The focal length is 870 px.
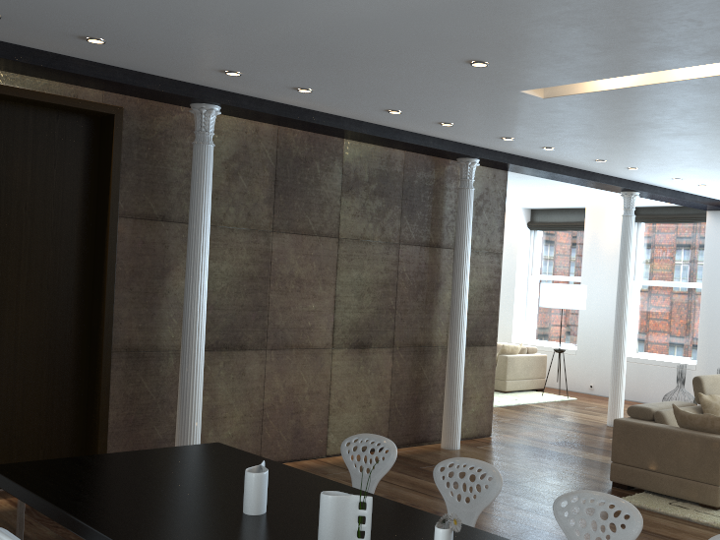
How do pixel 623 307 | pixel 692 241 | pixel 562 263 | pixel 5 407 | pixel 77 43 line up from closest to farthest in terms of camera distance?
1. pixel 77 43
2. pixel 5 407
3. pixel 623 307
4. pixel 692 241
5. pixel 562 263

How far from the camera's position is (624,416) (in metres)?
11.4

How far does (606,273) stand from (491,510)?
7.89 m

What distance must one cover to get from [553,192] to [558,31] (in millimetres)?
7813

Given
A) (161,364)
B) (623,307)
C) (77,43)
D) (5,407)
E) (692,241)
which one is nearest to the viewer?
(77,43)

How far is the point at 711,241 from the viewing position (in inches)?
479

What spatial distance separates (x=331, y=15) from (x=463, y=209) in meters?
4.32

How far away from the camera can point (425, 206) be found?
864 cm

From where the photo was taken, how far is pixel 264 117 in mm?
7090

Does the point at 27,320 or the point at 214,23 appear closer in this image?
the point at 214,23

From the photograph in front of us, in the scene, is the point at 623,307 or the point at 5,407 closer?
the point at 5,407

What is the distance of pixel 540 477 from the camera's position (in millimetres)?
7523

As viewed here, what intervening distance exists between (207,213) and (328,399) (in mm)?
2181

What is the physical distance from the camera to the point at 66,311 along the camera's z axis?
21.7ft

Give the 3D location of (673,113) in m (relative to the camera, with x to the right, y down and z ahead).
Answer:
(2.29, -1.14, 6.28)

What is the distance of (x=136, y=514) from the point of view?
3.33m

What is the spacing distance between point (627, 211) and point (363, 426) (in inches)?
180

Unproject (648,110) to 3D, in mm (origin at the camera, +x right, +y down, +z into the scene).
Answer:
(2089, -1154, 6239)

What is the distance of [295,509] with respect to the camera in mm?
3500

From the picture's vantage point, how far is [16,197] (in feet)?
20.8

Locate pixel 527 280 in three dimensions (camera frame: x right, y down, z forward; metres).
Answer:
(2.92, 0.19, 15.06)

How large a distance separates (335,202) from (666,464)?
3.62m
